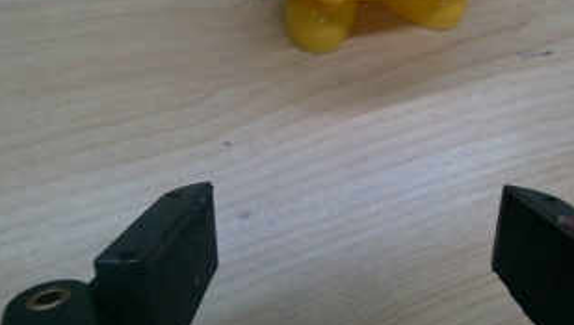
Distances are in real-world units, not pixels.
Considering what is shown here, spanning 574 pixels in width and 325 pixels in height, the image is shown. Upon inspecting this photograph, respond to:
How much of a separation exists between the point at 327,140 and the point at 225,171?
0.041 meters

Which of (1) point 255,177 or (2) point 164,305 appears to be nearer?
(2) point 164,305

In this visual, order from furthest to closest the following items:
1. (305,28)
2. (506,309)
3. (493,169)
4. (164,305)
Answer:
(305,28) → (493,169) → (506,309) → (164,305)

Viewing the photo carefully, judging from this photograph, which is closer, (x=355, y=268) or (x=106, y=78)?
(x=355, y=268)

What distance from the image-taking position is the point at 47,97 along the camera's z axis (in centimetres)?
16.7

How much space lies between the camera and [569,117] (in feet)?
0.544

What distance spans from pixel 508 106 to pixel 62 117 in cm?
18.1

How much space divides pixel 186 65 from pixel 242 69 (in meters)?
0.023

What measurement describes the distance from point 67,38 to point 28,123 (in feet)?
0.148

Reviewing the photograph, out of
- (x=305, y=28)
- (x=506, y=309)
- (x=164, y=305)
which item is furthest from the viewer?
(x=305, y=28)

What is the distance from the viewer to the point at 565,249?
0.071m

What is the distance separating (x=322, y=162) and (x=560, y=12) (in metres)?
0.156

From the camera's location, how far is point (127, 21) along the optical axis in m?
0.189

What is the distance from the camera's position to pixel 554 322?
0.073 metres

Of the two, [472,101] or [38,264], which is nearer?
[38,264]

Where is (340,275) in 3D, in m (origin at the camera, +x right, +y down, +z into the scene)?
(0.018, 0.038, 0.131)

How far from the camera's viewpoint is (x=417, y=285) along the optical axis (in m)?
0.129

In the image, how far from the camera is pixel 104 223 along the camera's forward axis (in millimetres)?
140

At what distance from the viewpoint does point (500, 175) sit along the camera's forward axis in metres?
0.151

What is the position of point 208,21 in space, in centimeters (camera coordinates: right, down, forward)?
(-3.5, -6.4, 19.1)

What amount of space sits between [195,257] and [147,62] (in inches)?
4.64

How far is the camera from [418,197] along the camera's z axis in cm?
14.6

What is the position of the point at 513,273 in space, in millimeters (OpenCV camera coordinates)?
(52, 25, 87)
